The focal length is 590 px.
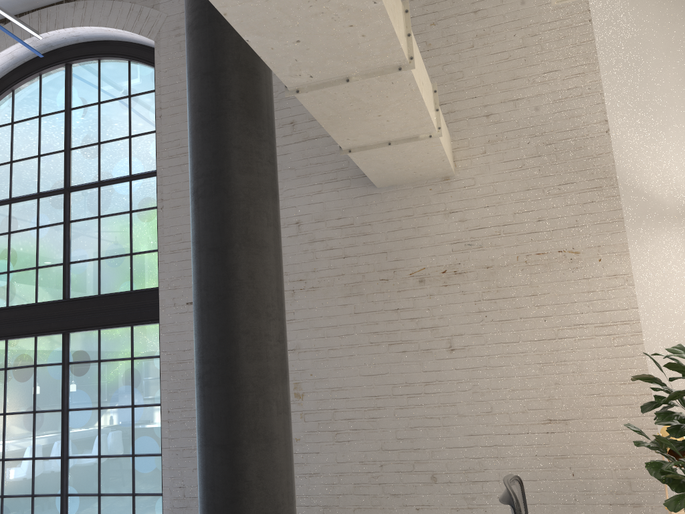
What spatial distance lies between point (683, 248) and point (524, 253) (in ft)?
3.25

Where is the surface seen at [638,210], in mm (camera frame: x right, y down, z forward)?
(1980, -372, 3967)

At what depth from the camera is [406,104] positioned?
3130 millimetres

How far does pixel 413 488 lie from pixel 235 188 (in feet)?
7.92

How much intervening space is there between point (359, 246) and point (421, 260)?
49 centimetres

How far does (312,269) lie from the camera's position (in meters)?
4.61

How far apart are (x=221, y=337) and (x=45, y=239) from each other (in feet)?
11.7

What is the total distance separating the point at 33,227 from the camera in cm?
590

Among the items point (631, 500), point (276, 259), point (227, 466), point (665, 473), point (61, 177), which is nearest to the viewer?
point (665, 473)

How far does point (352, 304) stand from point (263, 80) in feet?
5.77

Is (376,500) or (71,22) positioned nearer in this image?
(376,500)

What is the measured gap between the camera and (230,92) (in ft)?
11.2

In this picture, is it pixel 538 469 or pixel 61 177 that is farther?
pixel 61 177

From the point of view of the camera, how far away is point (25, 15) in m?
5.94

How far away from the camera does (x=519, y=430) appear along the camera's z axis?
13.1ft

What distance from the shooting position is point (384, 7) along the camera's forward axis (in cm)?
229

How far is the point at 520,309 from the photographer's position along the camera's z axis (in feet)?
13.5

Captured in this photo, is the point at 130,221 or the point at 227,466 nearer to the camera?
the point at 227,466

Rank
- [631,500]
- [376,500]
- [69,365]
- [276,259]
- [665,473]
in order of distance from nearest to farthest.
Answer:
[665,473] → [276,259] → [631,500] → [376,500] → [69,365]

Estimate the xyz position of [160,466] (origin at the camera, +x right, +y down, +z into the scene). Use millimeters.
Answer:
(-1564, 1721, 5108)

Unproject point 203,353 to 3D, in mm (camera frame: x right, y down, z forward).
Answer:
(-757, 475, 3218)

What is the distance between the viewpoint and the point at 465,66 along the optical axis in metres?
4.48

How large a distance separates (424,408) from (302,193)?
6.25ft
